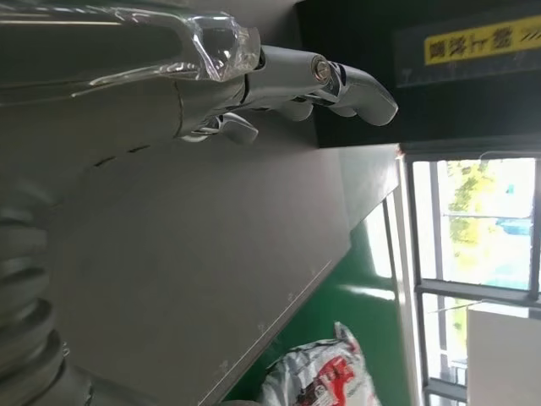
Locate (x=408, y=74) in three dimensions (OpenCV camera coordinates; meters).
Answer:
(0.119, -0.111, 0.304)

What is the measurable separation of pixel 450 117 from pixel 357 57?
0.333ft

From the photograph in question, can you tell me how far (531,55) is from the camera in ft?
0.80

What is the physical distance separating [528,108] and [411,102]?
91 mm

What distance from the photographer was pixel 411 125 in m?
0.32

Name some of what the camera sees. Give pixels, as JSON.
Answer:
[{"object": "package", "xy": [321, 373]}]

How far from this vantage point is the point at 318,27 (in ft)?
1.14

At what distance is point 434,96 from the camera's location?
297 millimetres

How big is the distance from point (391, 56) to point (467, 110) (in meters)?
0.08

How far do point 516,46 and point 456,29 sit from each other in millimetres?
46

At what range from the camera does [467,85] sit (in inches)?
10.92

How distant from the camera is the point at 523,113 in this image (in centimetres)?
25.8

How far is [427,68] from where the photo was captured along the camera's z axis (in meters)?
0.29

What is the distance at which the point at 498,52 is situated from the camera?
10.09 inches

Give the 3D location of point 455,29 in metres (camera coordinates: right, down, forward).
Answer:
(0.143, -0.135, 0.270)
